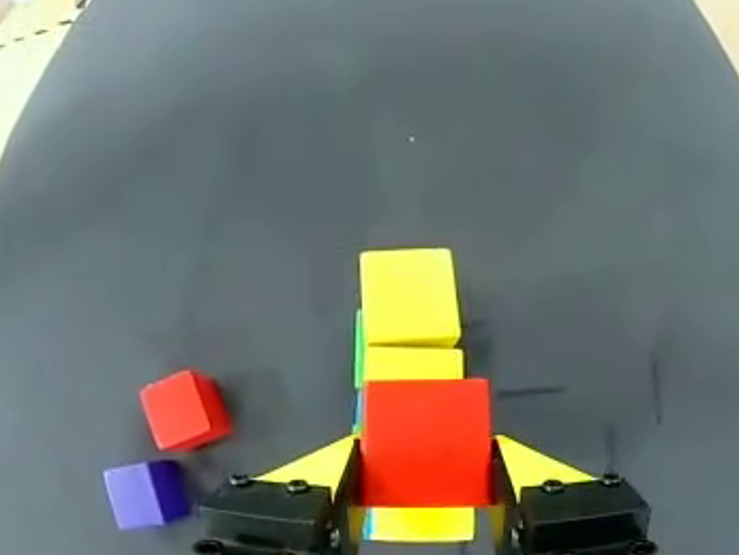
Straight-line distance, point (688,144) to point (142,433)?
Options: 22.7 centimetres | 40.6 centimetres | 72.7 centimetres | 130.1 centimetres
40.6 centimetres

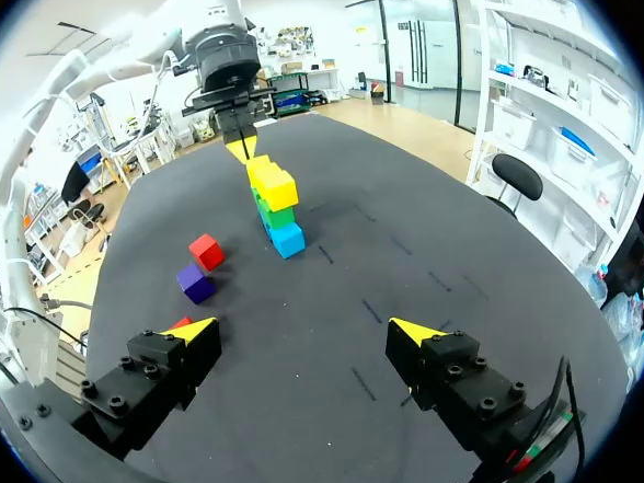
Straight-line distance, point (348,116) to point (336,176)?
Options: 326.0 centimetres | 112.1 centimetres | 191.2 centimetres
326.0 centimetres

